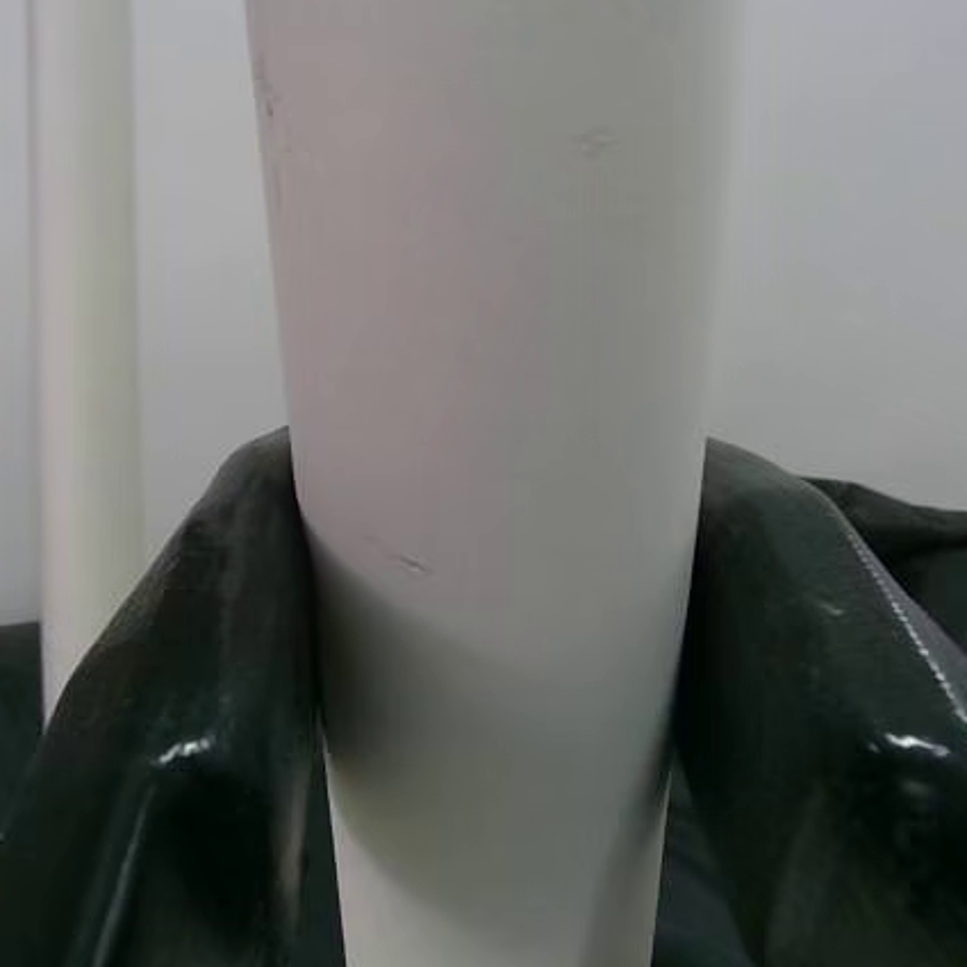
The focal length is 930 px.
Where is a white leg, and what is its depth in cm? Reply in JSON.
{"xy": [488, 55], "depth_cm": 5.7}
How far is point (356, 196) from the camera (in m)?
0.06
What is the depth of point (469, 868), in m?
0.08
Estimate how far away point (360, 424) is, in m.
0.07
